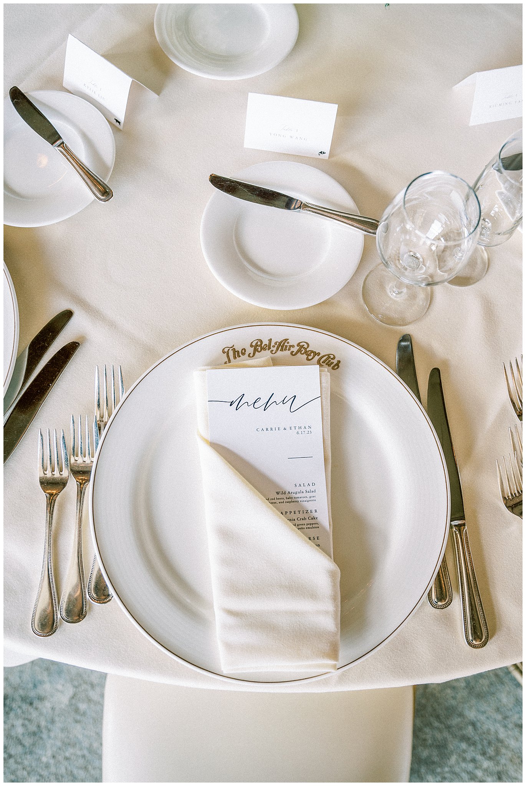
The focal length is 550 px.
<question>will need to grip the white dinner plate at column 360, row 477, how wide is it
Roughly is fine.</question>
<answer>30cm</answer>
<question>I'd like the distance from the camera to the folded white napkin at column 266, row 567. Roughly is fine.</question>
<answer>44cm</answer>
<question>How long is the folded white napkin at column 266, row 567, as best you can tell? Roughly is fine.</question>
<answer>25cm</answer>
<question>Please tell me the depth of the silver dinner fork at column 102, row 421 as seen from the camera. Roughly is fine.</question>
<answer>49cm</answer>
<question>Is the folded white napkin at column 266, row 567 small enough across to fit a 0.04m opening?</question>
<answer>nope</answer>
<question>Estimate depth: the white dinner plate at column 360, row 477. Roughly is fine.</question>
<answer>48cm</answer>
